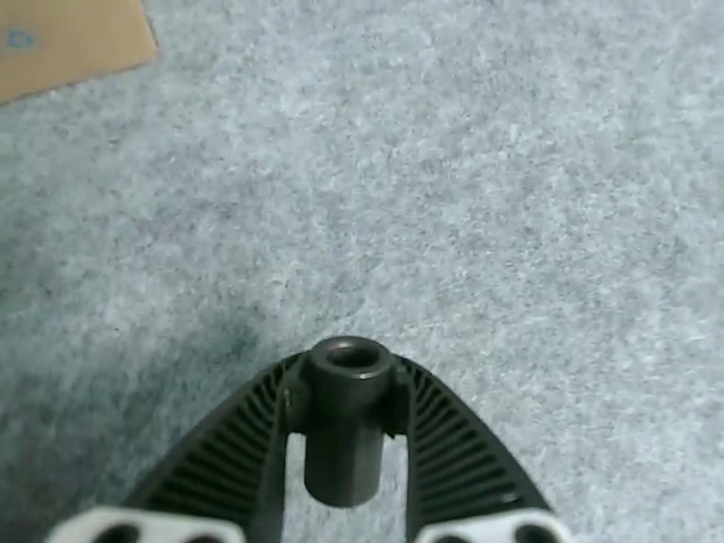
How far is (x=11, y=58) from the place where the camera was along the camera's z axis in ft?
0.539

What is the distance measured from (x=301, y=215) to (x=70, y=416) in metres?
0.093

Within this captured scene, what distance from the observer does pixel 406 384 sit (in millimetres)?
112

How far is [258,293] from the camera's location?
166mm

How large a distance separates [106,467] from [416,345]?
0.322 feet

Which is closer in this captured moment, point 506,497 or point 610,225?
point 506,497

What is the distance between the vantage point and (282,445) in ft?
0.325

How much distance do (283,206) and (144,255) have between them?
0.156 feet

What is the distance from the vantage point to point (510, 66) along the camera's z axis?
205 mm

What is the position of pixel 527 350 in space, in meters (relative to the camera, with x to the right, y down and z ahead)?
(0.050, 0.026, 0.169)

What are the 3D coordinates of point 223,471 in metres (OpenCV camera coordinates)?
(-0.025, 0.033, 0.084)

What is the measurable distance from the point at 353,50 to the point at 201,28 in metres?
0.058

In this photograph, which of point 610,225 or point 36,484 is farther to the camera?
point 610,225

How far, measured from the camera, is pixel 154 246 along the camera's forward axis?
0.168m

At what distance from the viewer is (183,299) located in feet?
0.537

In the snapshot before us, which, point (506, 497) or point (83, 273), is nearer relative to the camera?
point (506, 497)

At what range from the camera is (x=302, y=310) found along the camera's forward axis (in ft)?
0.545

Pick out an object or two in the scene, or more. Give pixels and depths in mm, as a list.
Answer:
- dark cylindrical metal sleeve (347,436): 113 mm
